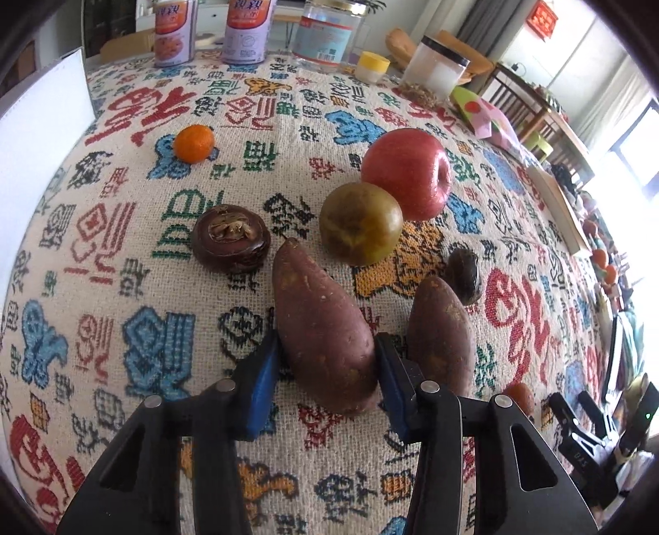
What would you say the width of the sweet potato at (325, 337) is? I need it in centimeters. Answer in JSON.
Answer: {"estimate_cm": 3.5}
How far off is the sweet potato at (325, 337) from whoever took this picture? I need it in centimeters. Answer in JSON.
Answer: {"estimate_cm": 9.7}
How far is the apple at (406, 162) from me, looking through this camera? I need it in centimeters. Answer in JSON.
Answer: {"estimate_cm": 13.6}
